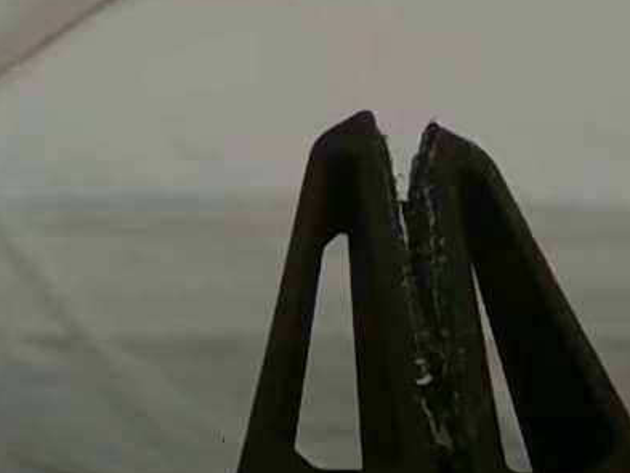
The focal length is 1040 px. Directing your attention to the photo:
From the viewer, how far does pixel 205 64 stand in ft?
1.495

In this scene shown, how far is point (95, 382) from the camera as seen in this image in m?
0.455

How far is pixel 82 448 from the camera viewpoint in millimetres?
478

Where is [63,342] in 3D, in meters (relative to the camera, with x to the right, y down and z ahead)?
(-0.107, 0.044, 0.445)

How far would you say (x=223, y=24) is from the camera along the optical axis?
0.474 m

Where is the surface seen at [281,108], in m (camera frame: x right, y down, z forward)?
(-0.014, -0.055, 0.440)

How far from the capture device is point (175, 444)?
47.4cm

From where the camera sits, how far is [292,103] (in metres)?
0.441

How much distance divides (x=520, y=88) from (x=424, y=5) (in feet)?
0.243

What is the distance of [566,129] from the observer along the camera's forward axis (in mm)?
434

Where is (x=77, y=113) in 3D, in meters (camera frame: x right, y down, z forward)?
(-0.099, -0.052, 0.437)

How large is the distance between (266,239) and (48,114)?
106 millimetres

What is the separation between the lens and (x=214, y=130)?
0.434 metres

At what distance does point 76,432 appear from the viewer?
47.1 centimetres
